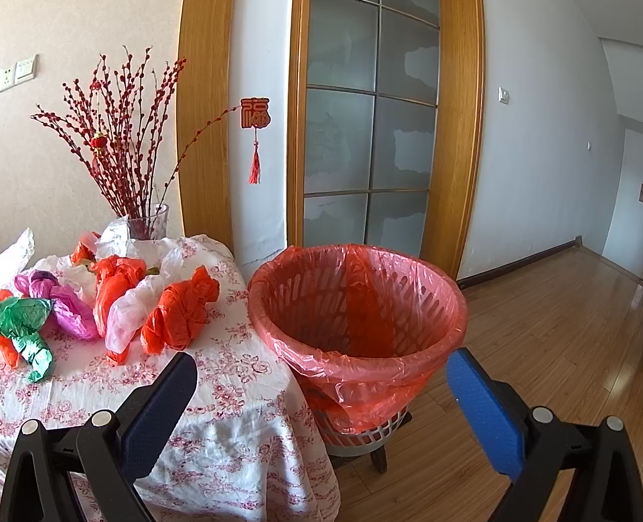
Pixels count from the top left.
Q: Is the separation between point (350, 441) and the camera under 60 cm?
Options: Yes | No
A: Yes
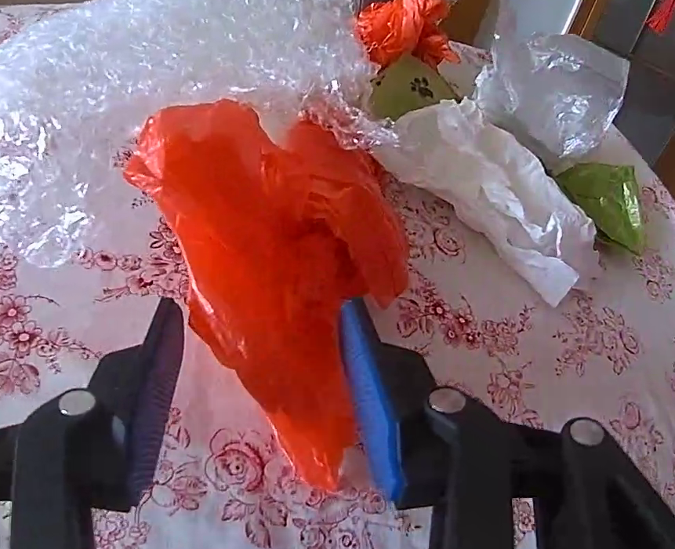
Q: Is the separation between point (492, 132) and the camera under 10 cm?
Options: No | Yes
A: No
